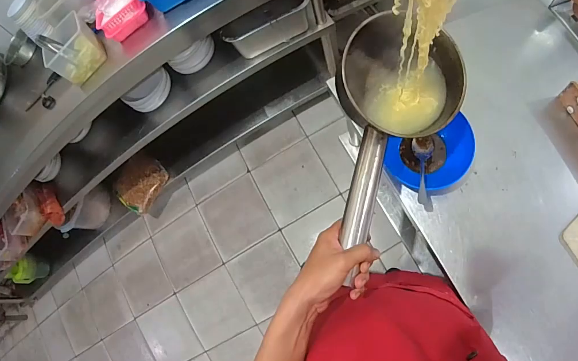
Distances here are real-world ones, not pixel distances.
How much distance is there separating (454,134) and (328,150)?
1.00 m

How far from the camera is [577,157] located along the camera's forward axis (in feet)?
1.76

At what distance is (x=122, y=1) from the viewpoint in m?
0.81

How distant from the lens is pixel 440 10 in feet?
1.00

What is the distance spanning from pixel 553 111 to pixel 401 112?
0.39 m

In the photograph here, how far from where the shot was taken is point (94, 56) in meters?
0.83

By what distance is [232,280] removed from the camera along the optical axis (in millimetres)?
1530

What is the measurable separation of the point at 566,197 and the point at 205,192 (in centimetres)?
148.0

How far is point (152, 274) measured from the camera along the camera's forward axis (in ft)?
5.33

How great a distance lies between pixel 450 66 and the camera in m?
0.46

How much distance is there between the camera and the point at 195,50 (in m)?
1.09

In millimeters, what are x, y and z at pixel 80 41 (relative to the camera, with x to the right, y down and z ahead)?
(-619, -394, 829)

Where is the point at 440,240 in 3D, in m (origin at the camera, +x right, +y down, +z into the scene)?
(0.260, 0.104, 0.566)

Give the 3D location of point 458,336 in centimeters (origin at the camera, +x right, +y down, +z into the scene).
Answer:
(17.8, 17.1, 32.4)

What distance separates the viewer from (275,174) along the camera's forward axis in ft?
5.17

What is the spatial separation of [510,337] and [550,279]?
0.439ft
